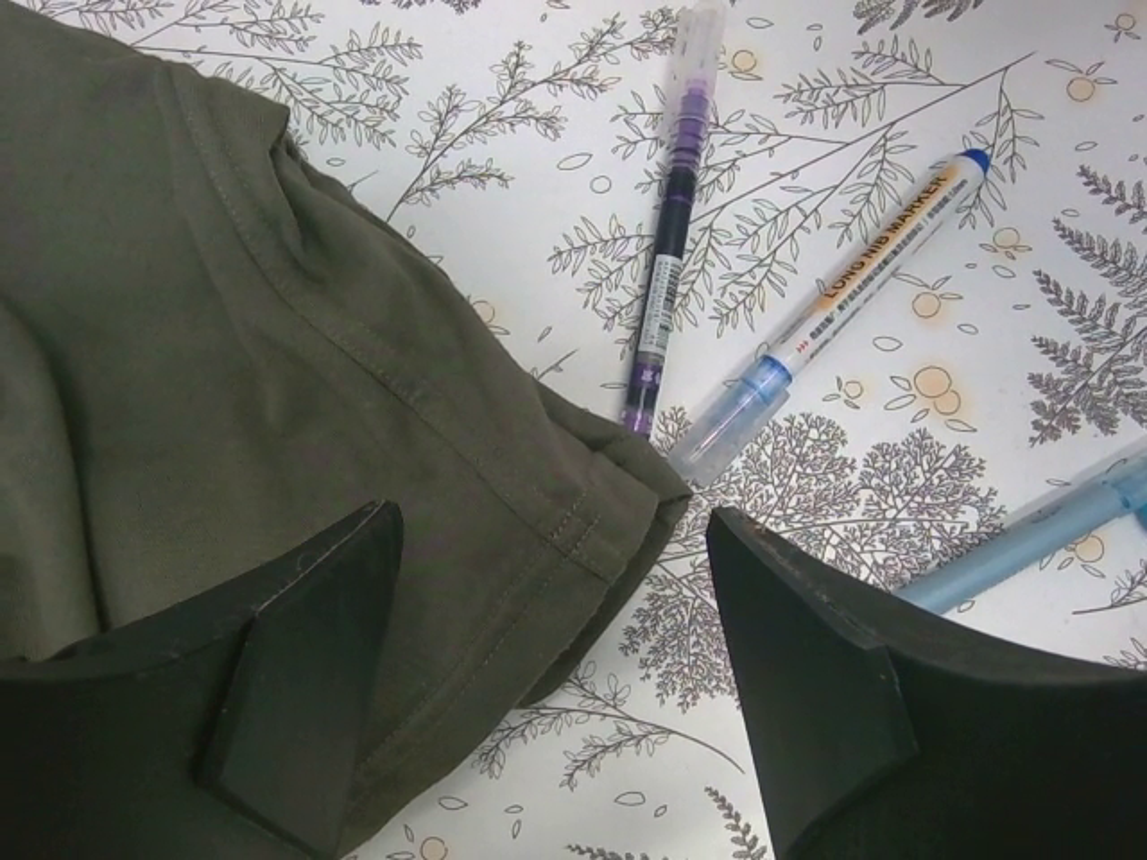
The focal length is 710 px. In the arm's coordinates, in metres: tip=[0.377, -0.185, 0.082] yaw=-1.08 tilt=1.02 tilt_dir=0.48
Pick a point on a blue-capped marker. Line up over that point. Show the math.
Blue-capped marker: pixel (742, 411)
Going straight down, the gripper lands at: (552, 523)
Offset right in the picture ≈ 0.055 m
Offset up in the picture ≈ 0.033 m
Picture right, in the arm's axes = (cos(yaw), sin(yaw)) = (cos(-1.08), sin(-1.08)) = (0.471, -0.882)
Picture up, in the arm's axes = (-sin(yaw), cos(yaw)) = (0.882, 0.471)
Move = offset right × picture right + offset up × picture up = 0.055 × (0.471, -0.882) + 0.033 × (0.882, 0.471) = (0.055, -0.033) m
Goal = tip + move = (0.377, -0.185) + (0.055, -0.033) = (0.432, -0.218) m
Length of the move = √(0.055² + (-0.033)²) = 0.064 m
Lined up before the move (within 0.02 m)? 0.064 ≥ 0.02, so no
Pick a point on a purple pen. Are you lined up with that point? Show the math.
Purple pen: pixel (635, 420)
Going straight down, the gripper lands at: (552, 523)
Offset right in the picture ≈ 0.023 m
Offset up in the picture ≈ 0.031 m
Picture right, in the arm's axes = (cos(yaw), sin(yaw)) = (cos(-1.08), sin(-1.08)) = (0.471, -0.882)
Picture up, in the arm's axes = (-sin(yaw), cos(yaw)) = (0.882, 0.471)
Move = offset right × picture right + offset up × picture up = 0.023 × (0.471, -0.882) + 0.031 × (0.882, 0.471) = (0.038, -0.006) m
Goal = tip + move = (0.377, -0.185) + (0.038, -0.006) = (0.415, -0.191) m
Length of the move = √(0.038² + (-0.006)²) = 0.038 m
Lined up (within 0.02 m)? 0.038 ≥ 0.02, so no
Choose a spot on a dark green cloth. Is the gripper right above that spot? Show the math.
Dark green cloth: pixel (237, 362)
Going straight down, the gripper lands at: (552, 523)
Offset right in the picture ≈ -0.085 m
Offset up in the picture ≈ 0.042 m
Picture right, in the arm's axes = (cos(yaw), sin(yaw)) = (cos(-1.08), sin(-1.08)) = (0.471, -0.882)
Picture up, in the arm's axes = (-sin(yaw), cos(yaw)) = (0.882, 0.471)
Move = offset right × picture right + offset up × picture up = -0.085 × (0.471, -0.882) + 0.042 × (0.882, 0.471) = (-0.003, 0.095) m
Goal = tip + move = (0.377, -0.185) + (-0.003, 0.095) = (0.374, -0.090) m
Length of the move = √((-0.003)² + 0.095²) = 0.095 m
Lined up (within 0.02 m)? 0.095 ≥ 0.02, so no
